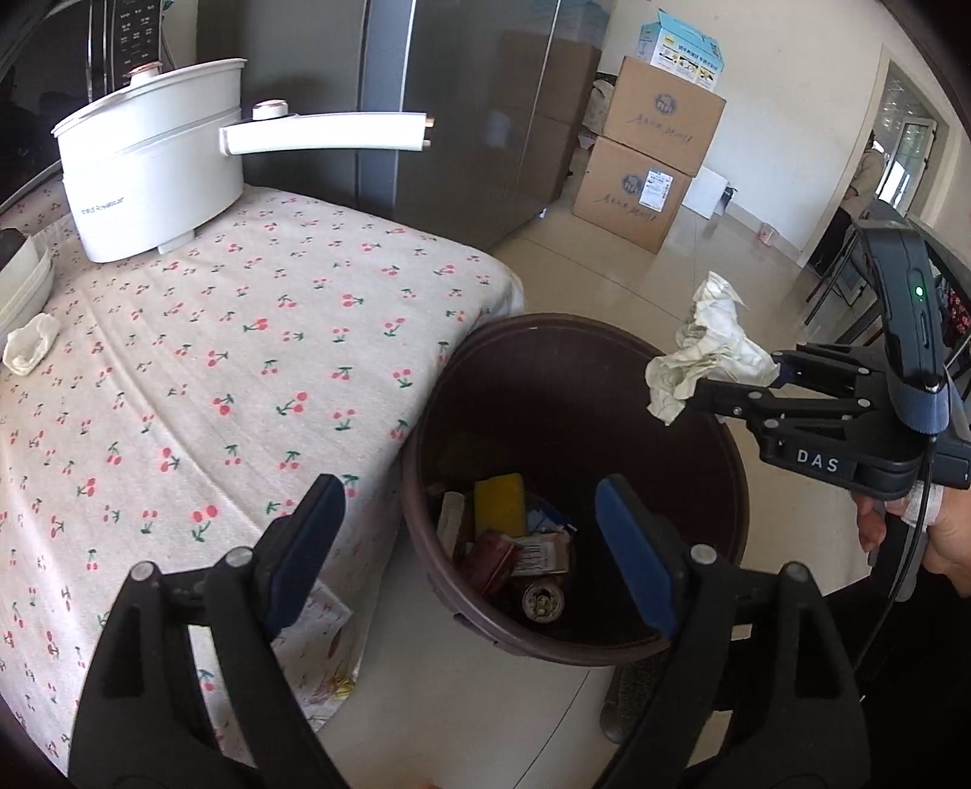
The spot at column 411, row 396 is 0 cm above the table.
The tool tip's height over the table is 3 cm.
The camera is 15 cm above the table.
